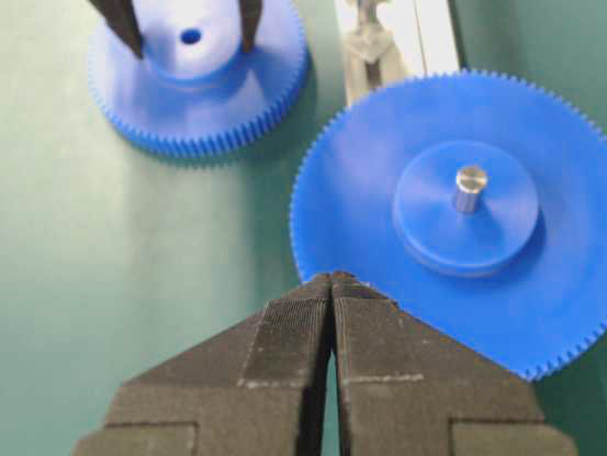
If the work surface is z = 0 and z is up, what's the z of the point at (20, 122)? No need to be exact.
It's 0 millimetres up.
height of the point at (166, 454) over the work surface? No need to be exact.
It's 264 millimetres up.
